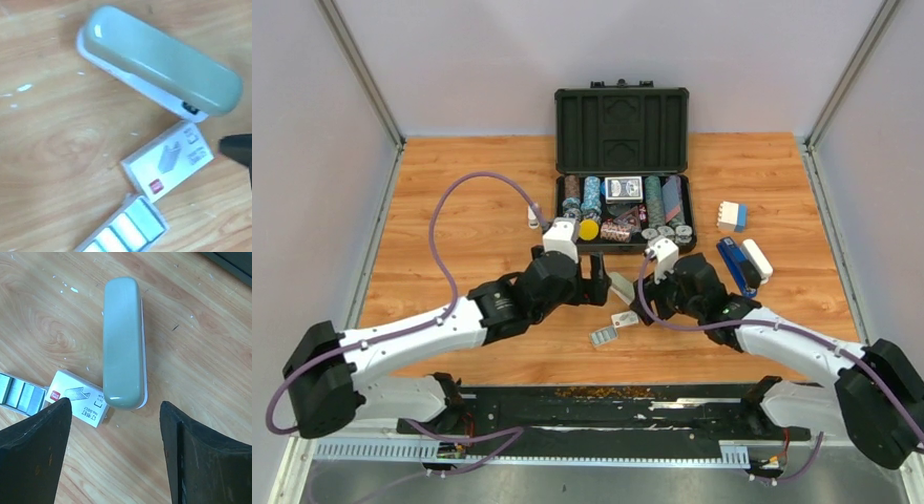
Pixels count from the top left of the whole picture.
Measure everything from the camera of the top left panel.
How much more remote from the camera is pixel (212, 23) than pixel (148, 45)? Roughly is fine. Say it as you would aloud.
sixty-seven millimetres

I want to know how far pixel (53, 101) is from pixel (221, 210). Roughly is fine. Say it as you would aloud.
one hundred forty-two millimetres

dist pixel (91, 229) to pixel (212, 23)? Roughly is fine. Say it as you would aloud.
one hundred seventy-two millimetres

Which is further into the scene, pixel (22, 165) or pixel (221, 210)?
pixel (221, 210)

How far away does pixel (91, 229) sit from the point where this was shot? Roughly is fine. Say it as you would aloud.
two hundred ninety-six millimetres

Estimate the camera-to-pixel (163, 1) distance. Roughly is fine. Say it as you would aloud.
three hundred twenty-three millimetres

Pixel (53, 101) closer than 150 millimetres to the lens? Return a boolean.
false

